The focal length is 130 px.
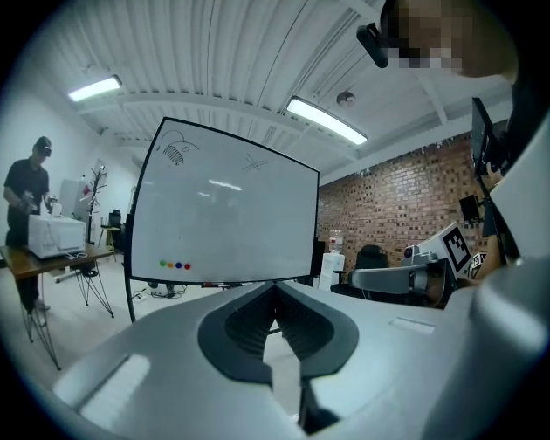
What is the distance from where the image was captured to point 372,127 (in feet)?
5.190

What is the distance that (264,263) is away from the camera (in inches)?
32.08

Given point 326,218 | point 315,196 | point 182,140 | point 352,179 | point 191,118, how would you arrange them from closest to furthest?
point 182,140
point 315,196
point 191,118
point 352,179
point 326,218

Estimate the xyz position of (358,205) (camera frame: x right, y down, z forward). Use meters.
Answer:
(1.570, -0.270, 2.241)

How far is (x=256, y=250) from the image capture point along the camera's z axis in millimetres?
789

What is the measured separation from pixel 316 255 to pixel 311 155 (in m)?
2.220

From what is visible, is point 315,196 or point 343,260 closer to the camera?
point 315,196

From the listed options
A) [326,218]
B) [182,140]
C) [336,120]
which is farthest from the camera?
[326,218]

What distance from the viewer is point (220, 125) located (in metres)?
1.976

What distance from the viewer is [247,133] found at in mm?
2207

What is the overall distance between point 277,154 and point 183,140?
23.57 inches

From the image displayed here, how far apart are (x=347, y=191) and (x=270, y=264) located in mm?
2464

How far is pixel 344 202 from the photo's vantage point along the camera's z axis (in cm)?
257.8

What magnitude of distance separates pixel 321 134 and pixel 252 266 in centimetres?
234.0

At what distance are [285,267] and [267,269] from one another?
13.8 centimetres

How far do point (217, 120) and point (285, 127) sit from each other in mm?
1203

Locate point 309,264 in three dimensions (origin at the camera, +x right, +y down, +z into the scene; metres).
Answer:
(0.277, 0.356, 1.016)

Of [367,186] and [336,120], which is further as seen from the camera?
[367,186]

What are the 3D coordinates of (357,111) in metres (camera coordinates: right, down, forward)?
(1.173, -1.546, 1.371)

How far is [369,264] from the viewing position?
171.4 centimetres

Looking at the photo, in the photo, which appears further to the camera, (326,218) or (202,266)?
(326,218)

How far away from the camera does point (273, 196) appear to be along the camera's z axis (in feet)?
2.812

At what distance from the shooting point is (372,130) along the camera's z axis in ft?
5.359
